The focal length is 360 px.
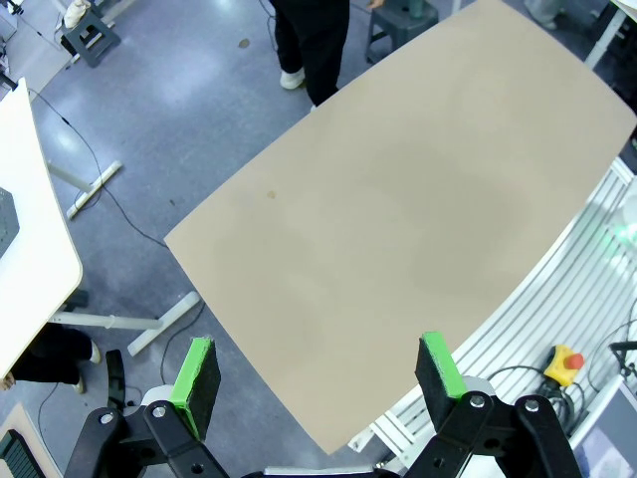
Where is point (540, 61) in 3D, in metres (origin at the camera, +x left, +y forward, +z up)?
(-0.618, 0.770, 0.508)

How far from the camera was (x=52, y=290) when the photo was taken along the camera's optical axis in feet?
2.67

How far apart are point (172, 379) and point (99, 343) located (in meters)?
0.54

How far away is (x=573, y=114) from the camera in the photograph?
2.370 feet

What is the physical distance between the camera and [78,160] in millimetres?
2044

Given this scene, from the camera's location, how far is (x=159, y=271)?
1753 millimetres

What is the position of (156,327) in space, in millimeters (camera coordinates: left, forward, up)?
(776, 1601, -395)

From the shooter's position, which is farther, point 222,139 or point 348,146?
point 222,139

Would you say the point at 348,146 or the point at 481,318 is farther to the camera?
the point at 348,146

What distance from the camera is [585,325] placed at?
73.5 cm

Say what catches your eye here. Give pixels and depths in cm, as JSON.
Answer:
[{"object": "beige table", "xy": [418, 190], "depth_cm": 73.4}]

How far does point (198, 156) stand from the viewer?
6.127 feet

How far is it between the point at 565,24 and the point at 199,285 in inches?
111.28

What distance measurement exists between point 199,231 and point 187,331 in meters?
1.07

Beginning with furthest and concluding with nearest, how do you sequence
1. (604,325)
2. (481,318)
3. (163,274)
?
(163,274) → (604,325) → (481,318)

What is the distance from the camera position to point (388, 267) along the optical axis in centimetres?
70.7

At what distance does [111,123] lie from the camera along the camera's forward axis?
206.0 centimetres

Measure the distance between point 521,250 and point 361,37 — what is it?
1772 millimetres
